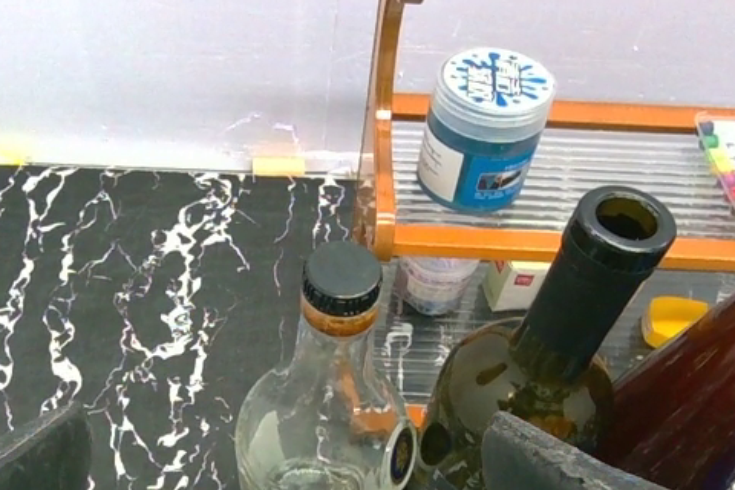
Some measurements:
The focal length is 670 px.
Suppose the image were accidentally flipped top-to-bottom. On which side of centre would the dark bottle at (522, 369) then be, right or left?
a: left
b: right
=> b
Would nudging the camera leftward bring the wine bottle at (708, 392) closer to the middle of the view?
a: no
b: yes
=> a
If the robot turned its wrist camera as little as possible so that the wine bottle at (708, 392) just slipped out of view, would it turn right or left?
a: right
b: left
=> b
